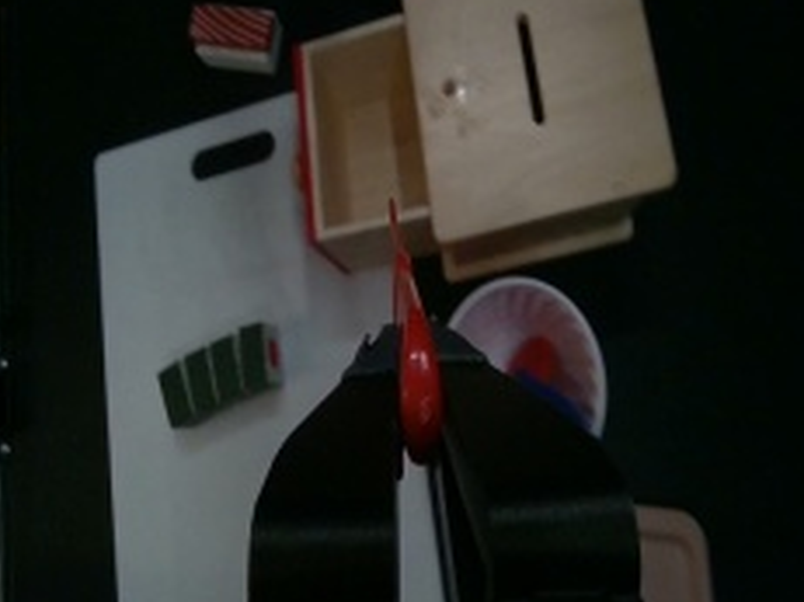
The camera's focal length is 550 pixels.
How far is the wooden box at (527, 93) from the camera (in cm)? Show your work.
Real size ≈ 23.8 cm
Edge pixels: (305, 151), (652, 62)
Size in the image = √((652 − 305)² + (151 − 62)²) = 358 px
Distance = focal length × real size / size in the image = 550 × 23.8 / 358 = 36.6 cm
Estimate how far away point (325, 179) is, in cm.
40.5
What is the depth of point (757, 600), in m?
0.395
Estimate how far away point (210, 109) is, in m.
0.519
